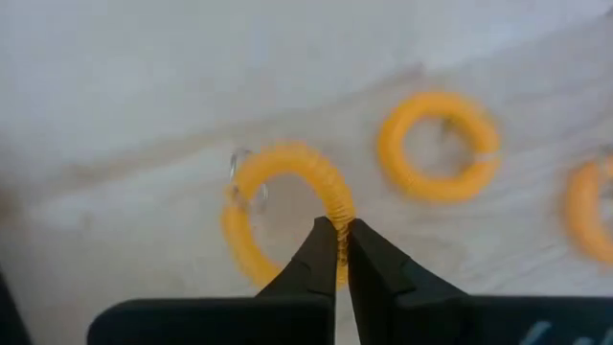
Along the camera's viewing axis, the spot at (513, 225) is 13.9 centimetres out.
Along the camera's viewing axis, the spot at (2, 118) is 11.7 centimetres out.
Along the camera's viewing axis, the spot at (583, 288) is 14.4 centimetres out.
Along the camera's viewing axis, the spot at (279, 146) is 12.6 centimetres out.
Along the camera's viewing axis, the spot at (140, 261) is 12.7 centimetres out.
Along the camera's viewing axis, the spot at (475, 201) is 13.6 centimetres out.
